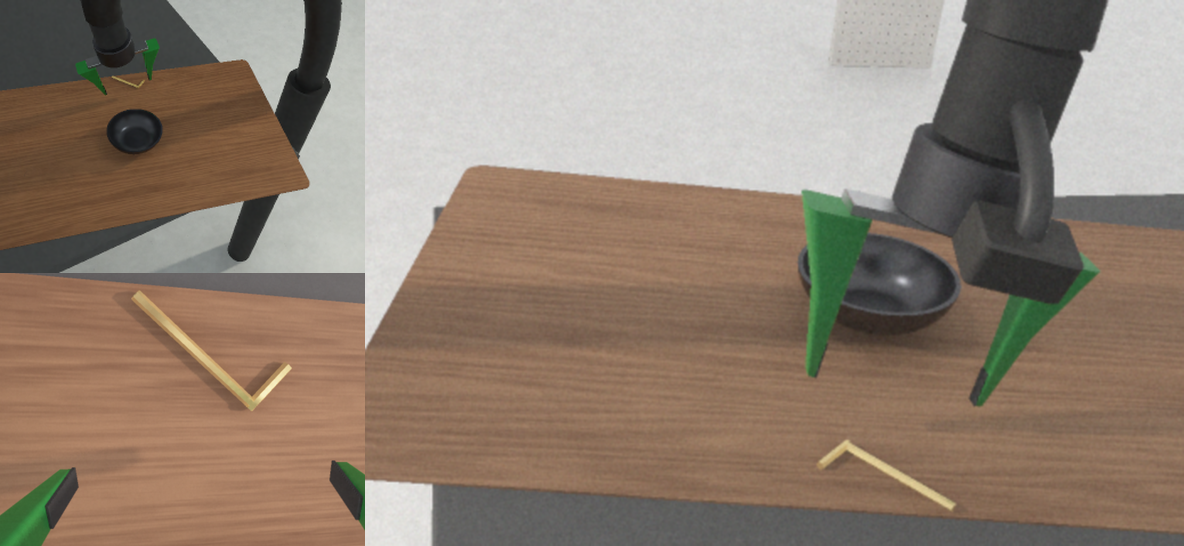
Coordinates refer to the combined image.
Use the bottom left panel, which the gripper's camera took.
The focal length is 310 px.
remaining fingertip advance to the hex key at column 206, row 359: 26 millimetres
